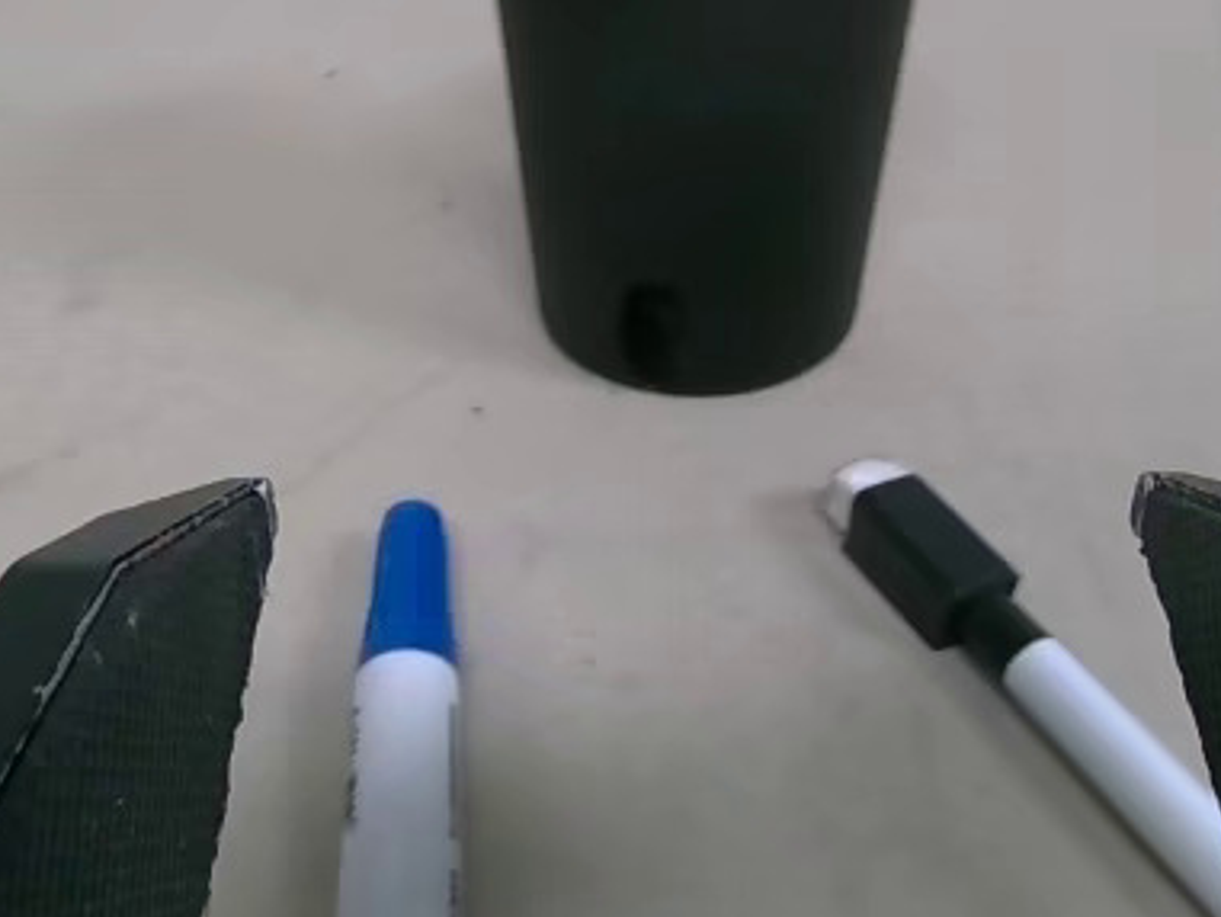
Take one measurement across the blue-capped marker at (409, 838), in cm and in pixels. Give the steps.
Real size ≈ 1.3 cm
Opposite edges: (344, 838), (459, 838)
Size in the image = 459 - 344 = 115 px
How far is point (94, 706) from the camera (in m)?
0.070
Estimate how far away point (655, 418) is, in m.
0.215
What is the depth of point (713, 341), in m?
0.214
